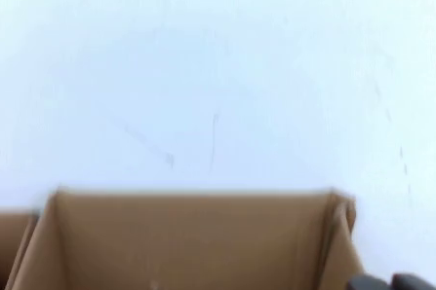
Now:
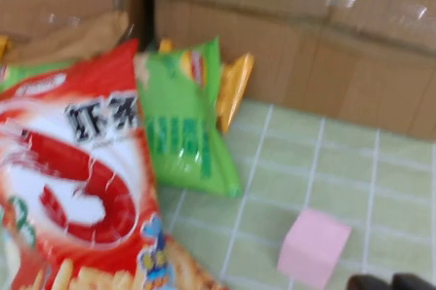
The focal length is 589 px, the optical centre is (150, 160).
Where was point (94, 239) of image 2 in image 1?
out of view
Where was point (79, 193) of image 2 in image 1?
out of view
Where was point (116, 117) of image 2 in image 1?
out of view
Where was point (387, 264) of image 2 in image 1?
out of view
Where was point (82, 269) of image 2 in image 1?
out of view
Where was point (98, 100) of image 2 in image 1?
out of view
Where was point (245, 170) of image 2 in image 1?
out of view
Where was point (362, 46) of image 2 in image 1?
out of view
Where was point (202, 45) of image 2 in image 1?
out of view
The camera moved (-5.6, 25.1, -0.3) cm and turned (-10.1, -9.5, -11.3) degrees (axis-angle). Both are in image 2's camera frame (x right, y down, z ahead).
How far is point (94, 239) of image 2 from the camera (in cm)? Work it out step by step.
Same point in image 1: out of view, so can't triangulate
Estimated depth: about 36.7 cm
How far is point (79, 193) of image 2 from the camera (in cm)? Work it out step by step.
Same point in image 1: out of view, so can't triangulate
Estimated depth: about 37.4 cm
